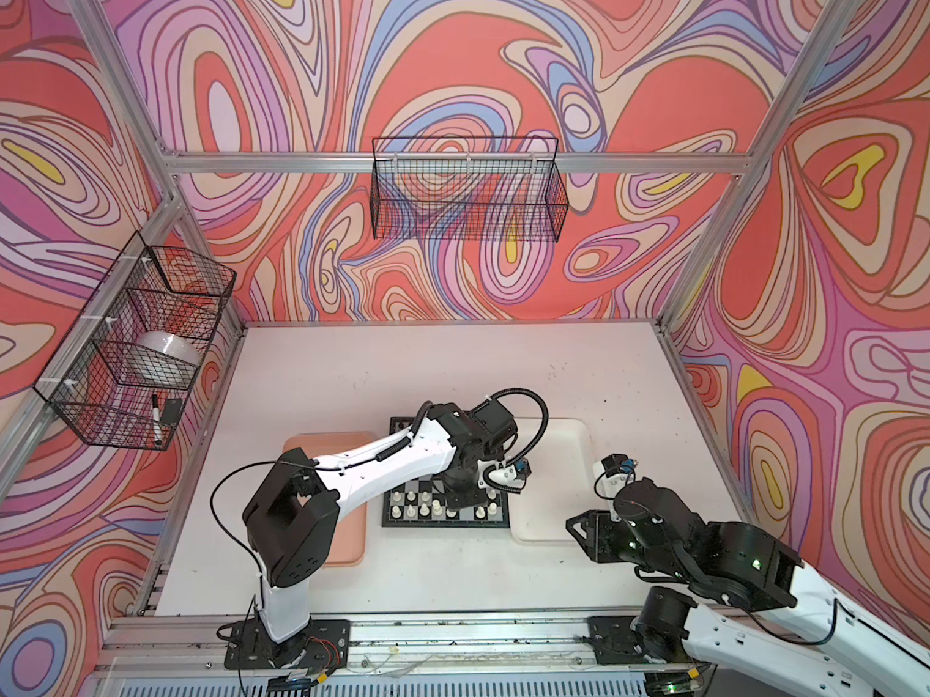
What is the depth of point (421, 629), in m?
0.772
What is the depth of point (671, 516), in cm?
50.0
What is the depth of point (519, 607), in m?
0.793
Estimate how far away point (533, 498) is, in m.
0.903
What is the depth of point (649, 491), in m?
0.531
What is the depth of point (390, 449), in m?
0.532
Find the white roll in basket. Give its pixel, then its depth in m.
(163, 357), 0.711 m
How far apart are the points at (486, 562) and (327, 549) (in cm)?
44.2
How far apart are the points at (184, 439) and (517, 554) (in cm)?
76.5
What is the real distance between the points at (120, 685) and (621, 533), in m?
0.808
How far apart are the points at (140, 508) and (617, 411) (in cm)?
103.6
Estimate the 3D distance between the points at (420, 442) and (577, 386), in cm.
67.4
